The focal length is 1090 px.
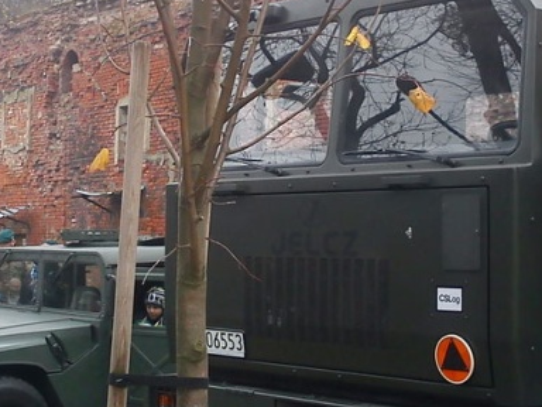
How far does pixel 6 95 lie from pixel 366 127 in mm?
15714

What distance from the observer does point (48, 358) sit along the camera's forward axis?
8754 mm

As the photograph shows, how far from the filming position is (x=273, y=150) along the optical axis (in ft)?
18.6

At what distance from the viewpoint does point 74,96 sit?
722 inches

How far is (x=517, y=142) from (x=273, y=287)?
140 centimetres

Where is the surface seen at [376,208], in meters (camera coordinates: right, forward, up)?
(0.47, 4.90, -0.02)

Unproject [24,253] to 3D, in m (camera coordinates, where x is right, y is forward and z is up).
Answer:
(-2.28, 10.02, -0.46)

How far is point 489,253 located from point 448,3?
4.14 ft

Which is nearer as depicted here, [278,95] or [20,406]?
[278,95]

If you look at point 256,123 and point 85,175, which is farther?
point 85,175

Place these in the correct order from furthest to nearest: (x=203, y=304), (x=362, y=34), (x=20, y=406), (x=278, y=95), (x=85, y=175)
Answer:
(x=85, y=175)
(x=20, y=406)
(x=278, y=95)
(x=362, y=34)
(x=203, y=304)

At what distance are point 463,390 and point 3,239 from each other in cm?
1367

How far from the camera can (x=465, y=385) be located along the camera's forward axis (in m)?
4.56

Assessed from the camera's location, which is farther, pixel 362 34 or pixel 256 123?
pixel 256 123

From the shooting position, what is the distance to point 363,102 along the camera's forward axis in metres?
5.26

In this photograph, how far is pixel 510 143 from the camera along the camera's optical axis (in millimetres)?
4629

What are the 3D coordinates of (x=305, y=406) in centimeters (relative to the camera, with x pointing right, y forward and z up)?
(16, 506, -94)

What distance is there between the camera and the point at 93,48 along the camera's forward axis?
1796 cm

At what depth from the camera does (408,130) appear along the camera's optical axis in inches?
200

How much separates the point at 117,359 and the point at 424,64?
2.11 m

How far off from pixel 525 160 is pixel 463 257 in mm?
479

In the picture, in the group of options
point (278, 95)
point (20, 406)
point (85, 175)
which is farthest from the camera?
point (85, 175)

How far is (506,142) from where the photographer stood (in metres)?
4.64
